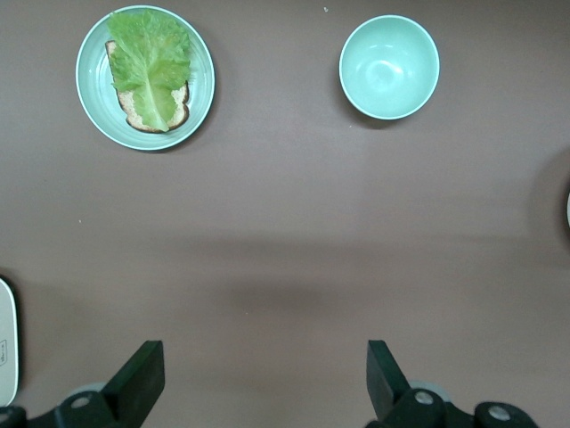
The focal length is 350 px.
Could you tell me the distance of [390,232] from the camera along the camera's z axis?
0.539m

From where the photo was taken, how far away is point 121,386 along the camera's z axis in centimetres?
11.5

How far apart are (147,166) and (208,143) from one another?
0.335 ft

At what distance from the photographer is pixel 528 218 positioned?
1.756 ft

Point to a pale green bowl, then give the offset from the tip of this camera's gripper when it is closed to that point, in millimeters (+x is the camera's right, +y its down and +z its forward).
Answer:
(390, 66), offset (159, -281, 333)

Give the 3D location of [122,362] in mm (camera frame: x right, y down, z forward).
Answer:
(-275, 240, 570)

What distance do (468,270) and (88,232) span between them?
1.991ft

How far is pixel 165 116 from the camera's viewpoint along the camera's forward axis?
48.2 centimetres

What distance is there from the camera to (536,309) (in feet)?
1.816

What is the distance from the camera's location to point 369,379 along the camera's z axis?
14.5 centimetres

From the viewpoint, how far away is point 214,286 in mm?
552

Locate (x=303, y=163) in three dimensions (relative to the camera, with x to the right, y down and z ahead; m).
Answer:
(0.024, -0.083, 0.526)

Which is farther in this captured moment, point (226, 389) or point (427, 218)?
point (226, 389)

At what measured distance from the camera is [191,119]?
0.509m

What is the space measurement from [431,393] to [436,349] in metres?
0.526

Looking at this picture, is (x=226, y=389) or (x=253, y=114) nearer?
(x=253, y=114)

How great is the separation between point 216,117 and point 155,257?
0.239 m
